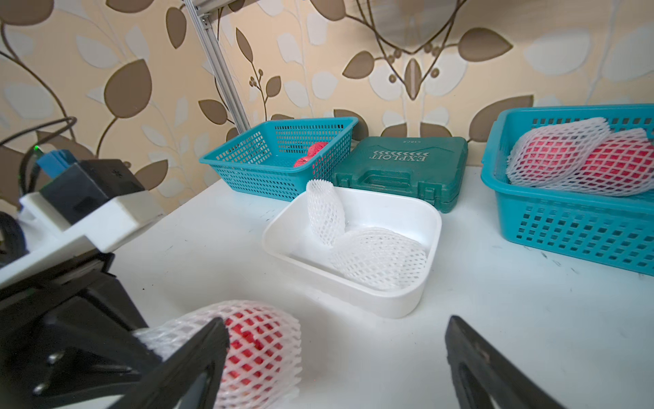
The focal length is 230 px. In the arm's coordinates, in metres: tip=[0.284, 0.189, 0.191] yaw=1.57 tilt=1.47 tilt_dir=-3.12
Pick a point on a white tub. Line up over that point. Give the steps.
White tub: at (389, 305)
Where the gripper would land: below the image
Gap right in the image ≈ 0.031 m
Gap up in the image ≈ 0.108 m
Image right, in the arm's axes = (cos(yaw), sin(yaw)) = (cos(1.57), sin(1.57)) = (0.001, 1.000)
Image up, in the arm's axes = (-sin(yaw), cos(yaw)) = (-1.000, 0.001)
Move = gap right × image right + gap up × image up = 0.031 × (0.001, 1.000) + 0.108 × (-1.000, 0.001) = (-0.108, 0.031) m
Goal = tip + move = (0.284, 0.189) + (-0.108, 0.031) = (0.176, 0.220) m
Length of the move = √((-0.108)² + 0.031²) = 0.112 m
Lined up before the move (within 0.02 m)? 0.112 ≥ 0.02, so no
